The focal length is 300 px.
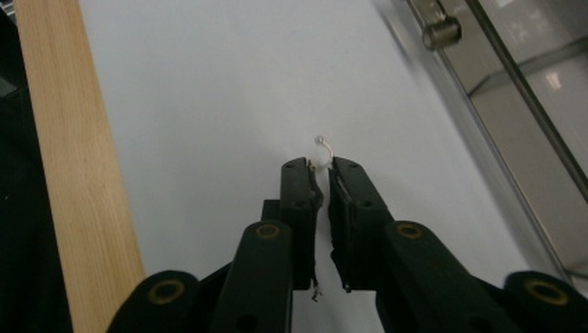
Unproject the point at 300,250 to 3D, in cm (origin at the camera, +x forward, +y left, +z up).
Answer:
(7.6, -0.2, -2.1)

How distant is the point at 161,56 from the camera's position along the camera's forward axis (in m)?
0.14

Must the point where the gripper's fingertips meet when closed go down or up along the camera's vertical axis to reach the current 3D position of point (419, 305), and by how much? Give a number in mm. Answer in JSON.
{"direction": "down", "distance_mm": 17}

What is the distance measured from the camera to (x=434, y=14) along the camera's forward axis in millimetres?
115

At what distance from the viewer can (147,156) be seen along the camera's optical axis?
0.14 metres

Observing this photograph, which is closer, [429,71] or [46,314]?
[429,71]

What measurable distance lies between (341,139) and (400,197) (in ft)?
0.11

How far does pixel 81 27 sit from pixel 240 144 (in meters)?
0.13

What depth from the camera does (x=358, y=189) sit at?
0.08m

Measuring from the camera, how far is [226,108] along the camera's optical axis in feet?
0.44

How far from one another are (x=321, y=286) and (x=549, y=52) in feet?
0.43

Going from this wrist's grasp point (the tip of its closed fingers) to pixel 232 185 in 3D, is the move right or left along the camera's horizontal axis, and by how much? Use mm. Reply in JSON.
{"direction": "left", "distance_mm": 35}

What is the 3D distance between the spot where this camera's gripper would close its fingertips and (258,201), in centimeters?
2.8

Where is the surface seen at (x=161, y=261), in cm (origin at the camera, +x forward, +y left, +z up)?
(12.6, 5.5, -4.0)

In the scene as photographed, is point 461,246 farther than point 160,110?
No

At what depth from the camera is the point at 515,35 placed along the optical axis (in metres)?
0.12

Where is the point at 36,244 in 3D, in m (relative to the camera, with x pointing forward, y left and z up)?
(0.186, 0.159, -0.049)

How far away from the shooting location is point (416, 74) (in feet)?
0.42

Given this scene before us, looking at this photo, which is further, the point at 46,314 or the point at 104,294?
the point at 46,314

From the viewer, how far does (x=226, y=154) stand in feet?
0.43

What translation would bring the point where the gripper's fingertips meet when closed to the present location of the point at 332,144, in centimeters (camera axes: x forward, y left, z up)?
(1.4, -0.7, 1.5)

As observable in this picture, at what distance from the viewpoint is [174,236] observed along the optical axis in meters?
0.13

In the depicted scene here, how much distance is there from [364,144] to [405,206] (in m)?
0.03

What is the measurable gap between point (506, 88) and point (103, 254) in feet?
0.65

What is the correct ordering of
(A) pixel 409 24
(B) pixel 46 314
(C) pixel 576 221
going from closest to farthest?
(C) pixel 576 221, (A) pixel 409 24, (B) pixel 46 314

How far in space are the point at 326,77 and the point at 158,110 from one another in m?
0.08

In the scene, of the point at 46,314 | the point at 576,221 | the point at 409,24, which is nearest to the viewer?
the point at 576,221
